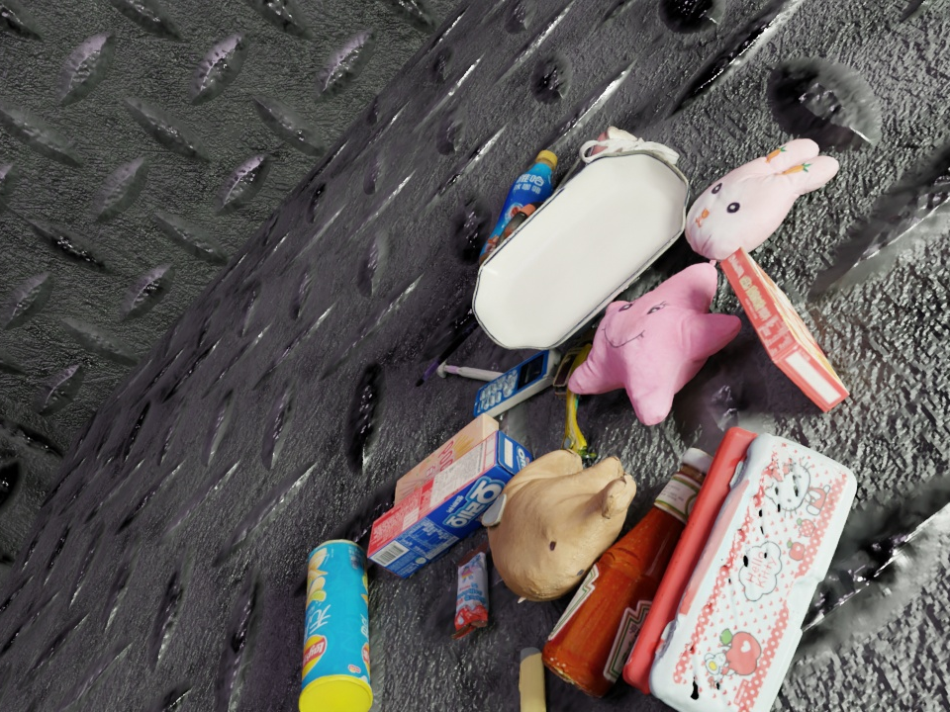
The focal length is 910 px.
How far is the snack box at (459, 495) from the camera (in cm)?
97.5
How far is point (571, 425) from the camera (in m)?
0.90
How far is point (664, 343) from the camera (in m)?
0.83
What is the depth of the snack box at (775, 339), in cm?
74.0
